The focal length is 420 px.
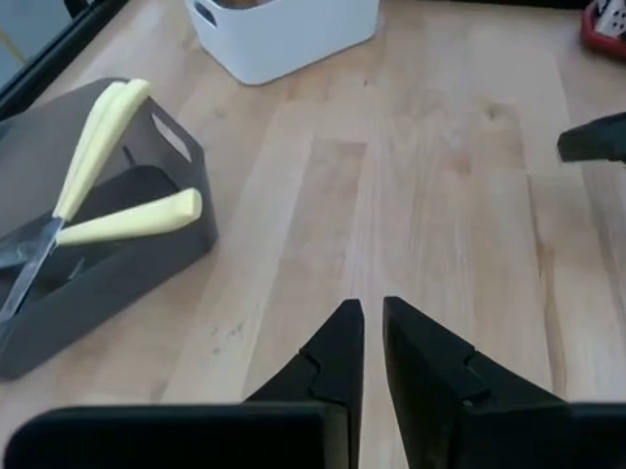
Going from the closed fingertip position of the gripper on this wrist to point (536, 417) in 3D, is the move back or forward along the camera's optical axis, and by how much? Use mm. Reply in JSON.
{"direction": "back", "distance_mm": 70}

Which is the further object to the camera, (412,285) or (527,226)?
(527,226)

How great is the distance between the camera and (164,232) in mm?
254

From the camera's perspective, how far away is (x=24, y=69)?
0.443 meters

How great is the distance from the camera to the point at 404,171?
1.186 ft

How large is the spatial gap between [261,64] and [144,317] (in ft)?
0.884

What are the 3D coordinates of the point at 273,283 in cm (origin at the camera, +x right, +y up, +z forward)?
(-2.8, -3.5, 30.2)

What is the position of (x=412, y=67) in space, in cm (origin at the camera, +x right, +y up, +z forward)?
(10.8, 18.0, 45.2)

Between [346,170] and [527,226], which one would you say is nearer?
[527,226]

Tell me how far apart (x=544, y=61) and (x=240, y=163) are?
1.135ft

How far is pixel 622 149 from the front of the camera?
241 millimetres

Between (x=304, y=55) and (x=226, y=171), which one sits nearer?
(x=226, y=171)

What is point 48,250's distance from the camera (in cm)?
27.9

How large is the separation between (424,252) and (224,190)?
17.1 cm

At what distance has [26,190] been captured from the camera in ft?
1.078

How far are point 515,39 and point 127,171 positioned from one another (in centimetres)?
44.1

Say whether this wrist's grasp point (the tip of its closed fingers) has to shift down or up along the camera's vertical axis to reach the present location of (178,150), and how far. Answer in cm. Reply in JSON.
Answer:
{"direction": "up", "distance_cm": 8.2}

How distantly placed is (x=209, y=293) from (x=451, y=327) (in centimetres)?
16.8

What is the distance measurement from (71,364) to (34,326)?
4.4 cm

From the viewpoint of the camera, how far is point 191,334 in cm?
28.2

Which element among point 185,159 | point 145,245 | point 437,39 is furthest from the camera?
point 437,39

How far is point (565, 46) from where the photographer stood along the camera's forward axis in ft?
1.522

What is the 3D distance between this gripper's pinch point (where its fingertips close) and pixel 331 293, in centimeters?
18.7

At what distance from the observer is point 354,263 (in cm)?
30.9

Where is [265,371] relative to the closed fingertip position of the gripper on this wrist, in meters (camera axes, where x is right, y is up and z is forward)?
(-0.044, -0.066, 0.156)

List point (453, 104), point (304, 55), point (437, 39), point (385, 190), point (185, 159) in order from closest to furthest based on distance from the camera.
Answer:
1. point (185, 159)
2. point (385, 190)
3. point (453, 104)
4. point (304, 55)
5. point (437, 39)

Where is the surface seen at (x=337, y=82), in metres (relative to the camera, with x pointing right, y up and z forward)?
(0.025, 0.159, 0.441)
